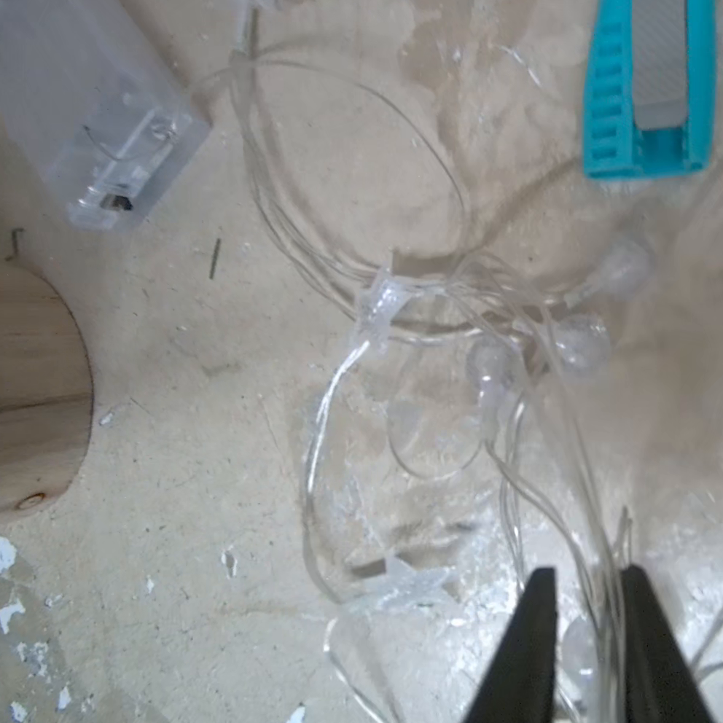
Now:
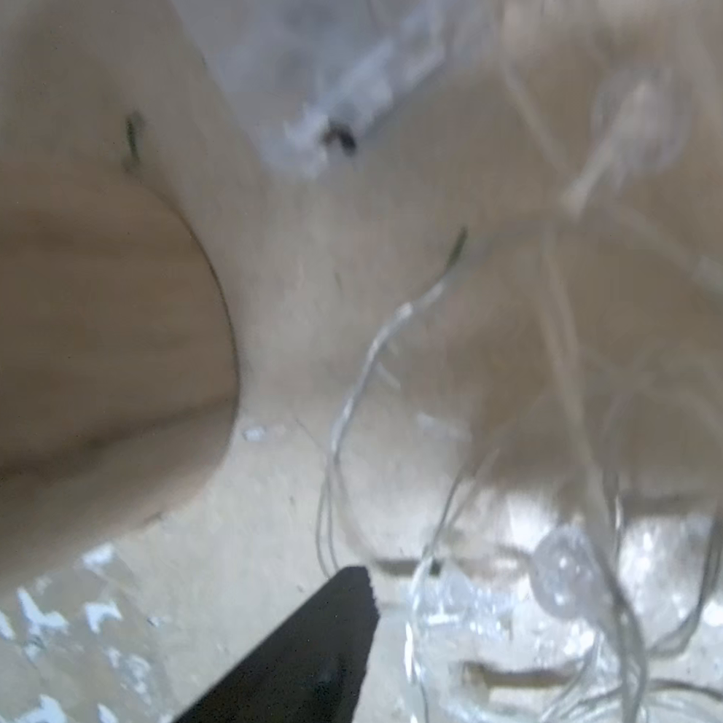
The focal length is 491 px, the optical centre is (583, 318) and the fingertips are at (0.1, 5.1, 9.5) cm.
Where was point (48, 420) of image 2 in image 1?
out of view
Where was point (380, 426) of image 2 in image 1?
[181, 384]
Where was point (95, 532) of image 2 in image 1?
out of view
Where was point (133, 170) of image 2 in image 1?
[12, 259]
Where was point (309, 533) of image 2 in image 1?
[149, 481]
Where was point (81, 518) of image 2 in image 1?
out of view
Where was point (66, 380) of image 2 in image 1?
out of view
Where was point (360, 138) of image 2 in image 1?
[133, 200]
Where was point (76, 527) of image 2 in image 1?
out of view
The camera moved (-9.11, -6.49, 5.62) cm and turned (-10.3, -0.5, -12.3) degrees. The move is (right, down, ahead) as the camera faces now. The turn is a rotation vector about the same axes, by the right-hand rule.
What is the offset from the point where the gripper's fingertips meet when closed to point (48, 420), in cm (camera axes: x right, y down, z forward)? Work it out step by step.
Match in image 1: out of view, so can't triangulate
Depth by eye ≈ 8.3 cm
Right of the camera = (x - centre x) · depth / focal length = (48 - 583) · 8.3 / 491 = -9.0 cm
Down from the camera = (y - centre y) · depth / focal length = (420 - 318) · 8.3 / 491 = 1.7 cm
From the fingertips = (right, down, depth) - fingertips = (-9.0, 1.7, 8.3) - (0.1, 5.1, 9.5) = (-9.1, -3.4, -1.2) cm
Would the fingertips close on that exact spot? no
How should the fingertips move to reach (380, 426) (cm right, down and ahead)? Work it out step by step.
Match in image 1: (181, 384)
Lens distortion: small
Corrected for the turn = (181, 384) rotated by (10.3, 0.5, 12.3) degrees = (190, 209)
Disparity in y = 209 - 426 = -217 px
Pixels from centre = 209 - 318 = -109 px
Depth = (focal length · move down - pixels from centre · move ahead) / disparity = (491 · (-6.49) - (-109) · 5.62) / (-217) = (-3186.59 - (-612.58)) / (-217) = -2574.01 / (-217) = 11.9 cm
Right of the camera ≈ -4.9 cm
Down from the camera ≈ 2.4 cm
From the fingertips = (right, down, depth) - fingertips = (-4.9, 2.4, 11.9) - (0.1, 5.1, 9.5) = (-5.0, -2.7, 2.4) cm
Would the fingertips close on that exact spot? no
